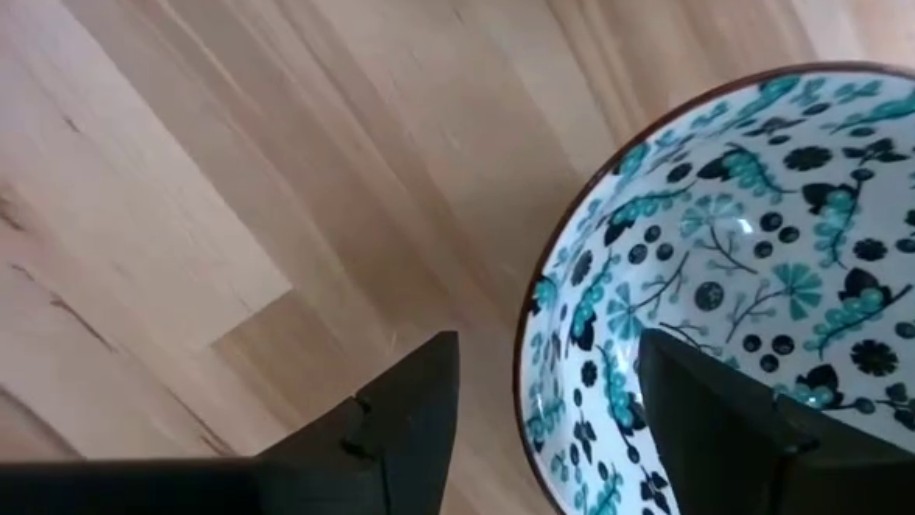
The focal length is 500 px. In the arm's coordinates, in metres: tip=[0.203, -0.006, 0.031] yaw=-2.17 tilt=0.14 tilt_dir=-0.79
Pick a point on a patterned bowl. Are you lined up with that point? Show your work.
Patterned bowl: at (775, 232)
Going straight down, the gripper lands at: (554, 348)
Offset right in the image ≈ 0.068 m
Offset up in the image ≈ 0.020 m
Image right, in the arm's axes = (cos(yaw), sin(yaw)) = (cos(-2.17), sin(-2.17)) = (-0.564, -0.826)
Image up, in the arm's axes = (-sin(yaw), cos(yaw)) = (0.826, -0.564)
Move = offset right × image right + offset up × image up = 0.068 × (-0.564, -0.826) + 0.020 × (0.826, -0.564) = (-0.022, -0.067) m
Goal = tip + move = (0.203, -0.006) + (-0.022, -0.067) = (0.181, -0.073) m
Length of the move = √((-0.022)² + (-0.067)²) = 0.071 m
Lined up (within 0.02 m)? 0.071 ≥ 0.02, so no
